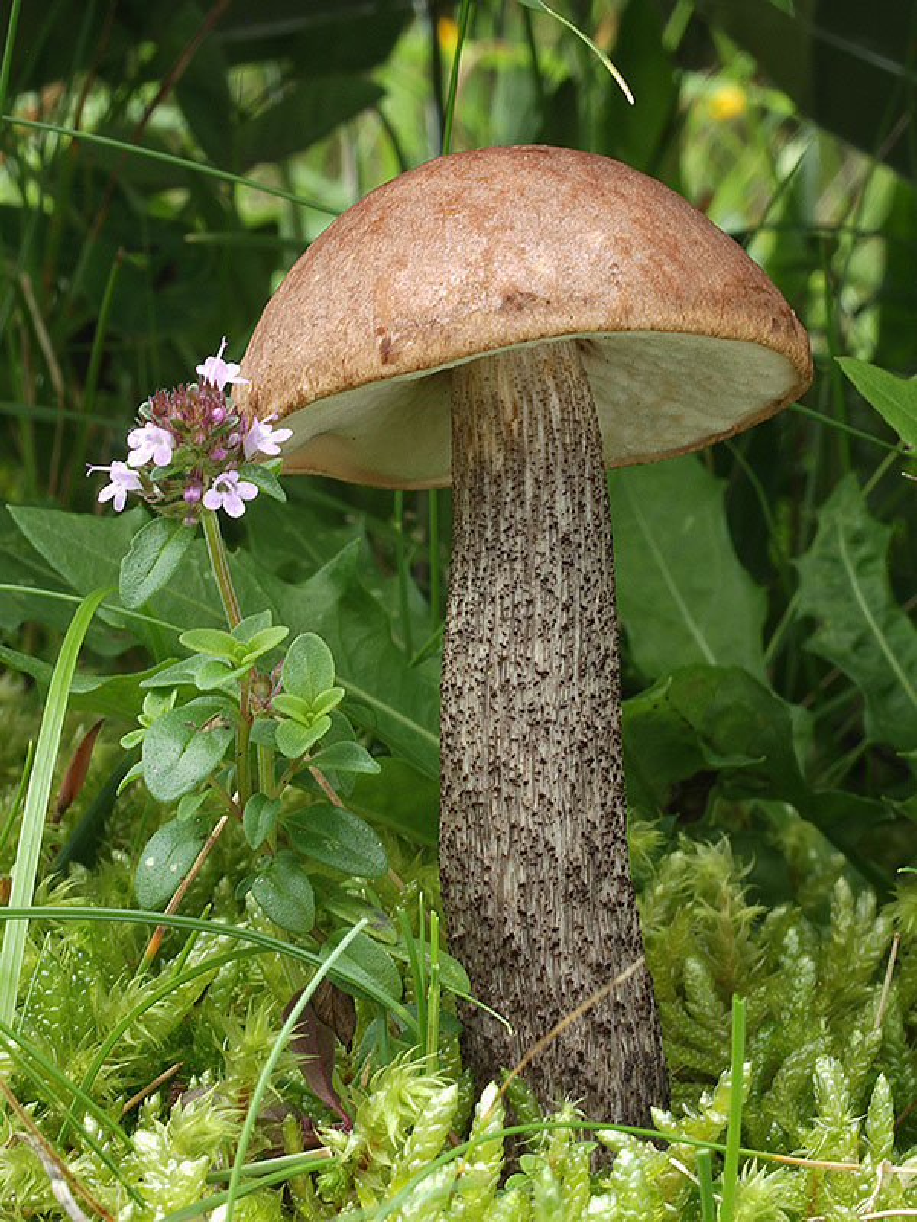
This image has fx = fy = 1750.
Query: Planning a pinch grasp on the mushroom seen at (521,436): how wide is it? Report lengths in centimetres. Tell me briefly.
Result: 5.9 cm wide.
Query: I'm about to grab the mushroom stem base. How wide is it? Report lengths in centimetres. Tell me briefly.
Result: It measures about 2.0 cm.
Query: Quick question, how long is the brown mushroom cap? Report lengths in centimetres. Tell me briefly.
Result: 5.5 cm or so.
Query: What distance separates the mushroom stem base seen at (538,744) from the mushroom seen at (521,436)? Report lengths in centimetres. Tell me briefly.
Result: Around 3.5 cm.
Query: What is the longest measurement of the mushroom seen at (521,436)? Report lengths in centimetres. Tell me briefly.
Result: I'd guess 10.7 cm.
